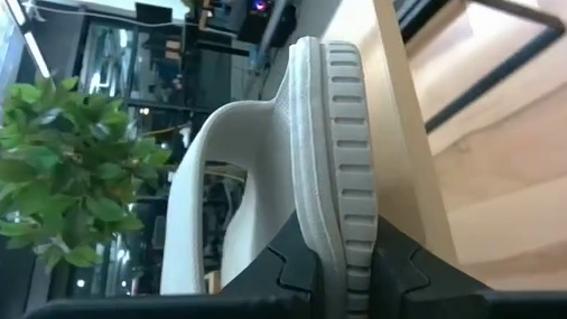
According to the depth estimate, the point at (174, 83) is 4.81 m from the camera.
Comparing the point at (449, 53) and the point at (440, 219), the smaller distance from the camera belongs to the point at (440, 219).
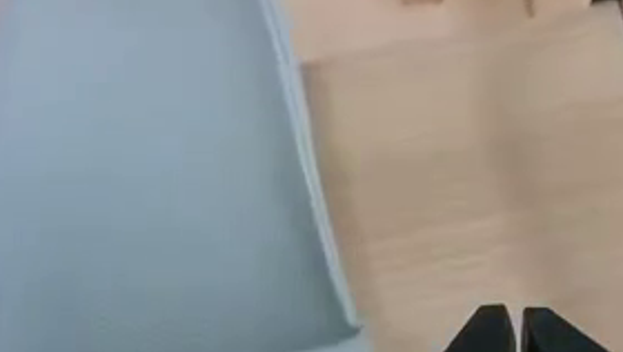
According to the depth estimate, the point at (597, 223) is 0.19 m from the camera.
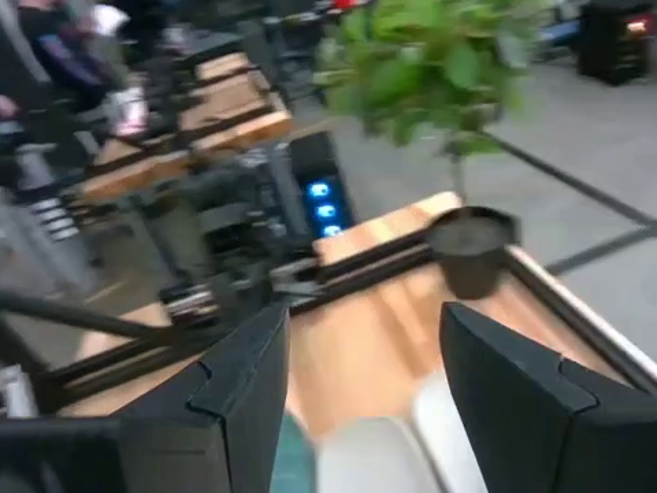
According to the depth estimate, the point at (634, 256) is 1.79 m from the camera.
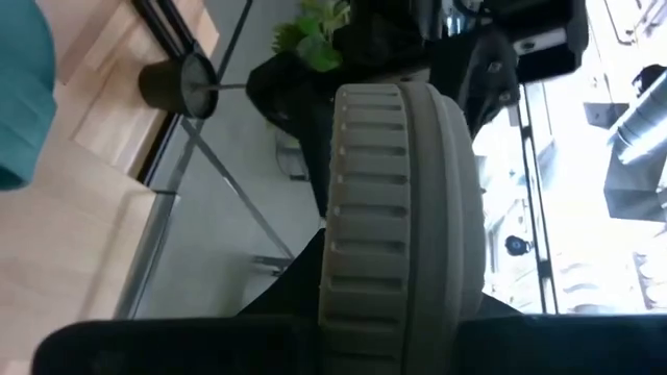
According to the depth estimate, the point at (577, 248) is 3.35 m from the camera.
